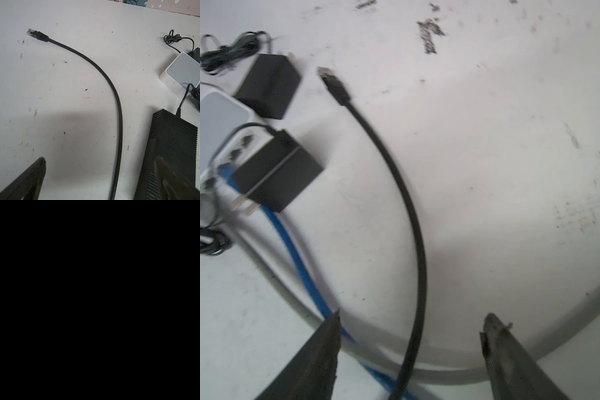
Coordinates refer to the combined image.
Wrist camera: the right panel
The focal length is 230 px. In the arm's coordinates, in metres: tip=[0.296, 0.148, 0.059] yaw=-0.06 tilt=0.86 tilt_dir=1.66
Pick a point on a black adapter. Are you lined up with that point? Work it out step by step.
Black adapter: at (277, 173)
Spot straight below the gripper: (421, 315)
Gap right in the picture ≈ -0.096 m
Gap up in the picture ≈ 0.083 m
Picture right, in the arm's axes = (cos(yaw), sin(yaw)) = (cos(-0.06), sin(-0.06)) = (0.998, -0.060)
Picture up, in the arm's axes = (-sin(yaw), cos(yaw)) = (0.060, 0.998)
Move = gap right × picture right + gap up × picture up = -0.096 × (0.998, -0.060) + 0.083 × (0.060, 0.998) = (-0.091, 0.089) m
Goal = tip + move = (0.296, 0.148) + (-0.091, 0.089) = (0.205, 0.237) m
Length of the move = √((-0.091)² + 0.089²) = 0.127 m
Lined up (within 0.02 m)? 0.127 ≥ 0.02, so no
